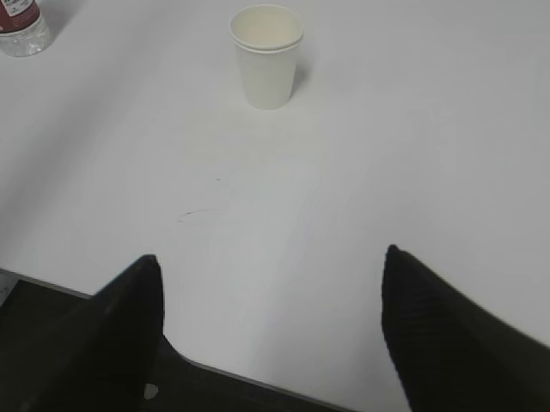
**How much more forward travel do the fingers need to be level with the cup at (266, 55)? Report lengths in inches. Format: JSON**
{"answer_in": 12.8}

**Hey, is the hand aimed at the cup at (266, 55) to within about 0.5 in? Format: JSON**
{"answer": false}

